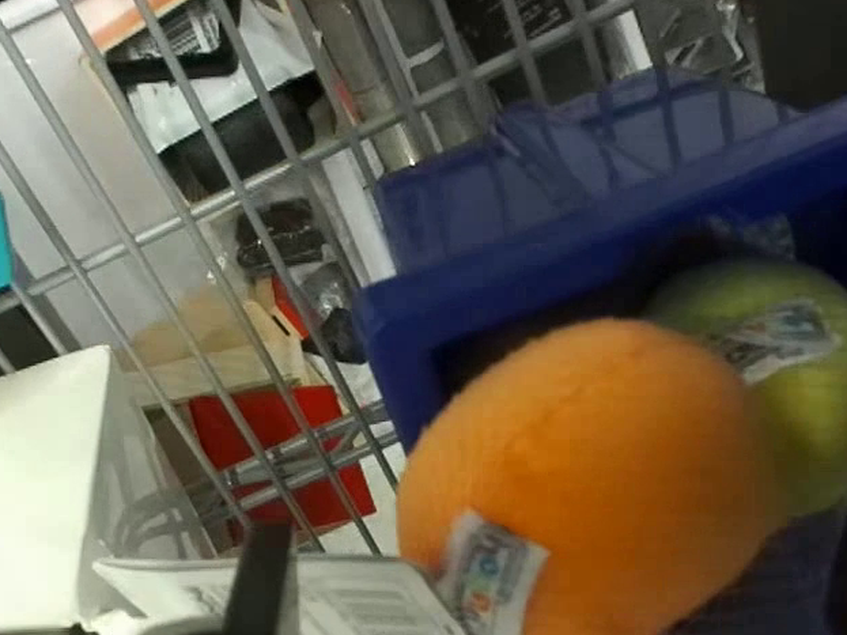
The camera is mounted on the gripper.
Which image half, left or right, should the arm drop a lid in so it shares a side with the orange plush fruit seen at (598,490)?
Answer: Right.
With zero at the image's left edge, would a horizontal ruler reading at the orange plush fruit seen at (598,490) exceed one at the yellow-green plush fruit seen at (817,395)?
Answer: No.
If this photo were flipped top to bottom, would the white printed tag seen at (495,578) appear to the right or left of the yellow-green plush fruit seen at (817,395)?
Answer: Left.
